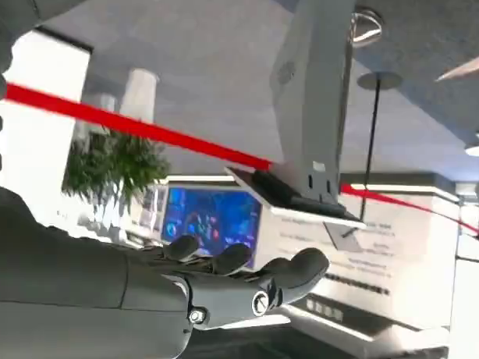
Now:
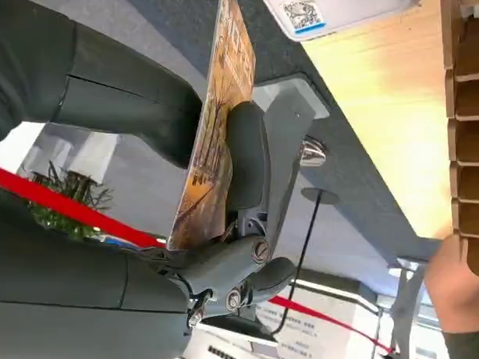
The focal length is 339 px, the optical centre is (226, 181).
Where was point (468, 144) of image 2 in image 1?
out of view
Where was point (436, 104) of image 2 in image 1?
out of view
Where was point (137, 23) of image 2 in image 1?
out of view
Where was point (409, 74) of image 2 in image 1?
out of view
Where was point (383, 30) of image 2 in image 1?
out of view
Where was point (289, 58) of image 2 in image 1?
out of view
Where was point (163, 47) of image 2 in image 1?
out of view
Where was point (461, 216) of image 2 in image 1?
out of view
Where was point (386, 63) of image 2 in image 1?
out of view
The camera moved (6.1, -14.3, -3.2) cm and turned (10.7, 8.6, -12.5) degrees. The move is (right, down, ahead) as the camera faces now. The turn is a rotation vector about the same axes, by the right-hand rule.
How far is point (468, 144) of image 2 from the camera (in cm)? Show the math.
In image 1: out of view, so can't triangulate
Depth by eye ~ 17.6 cm
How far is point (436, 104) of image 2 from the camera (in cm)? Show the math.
In image 1: out of view, so can't triangulate
Depth by eye ~ 28.4 cm
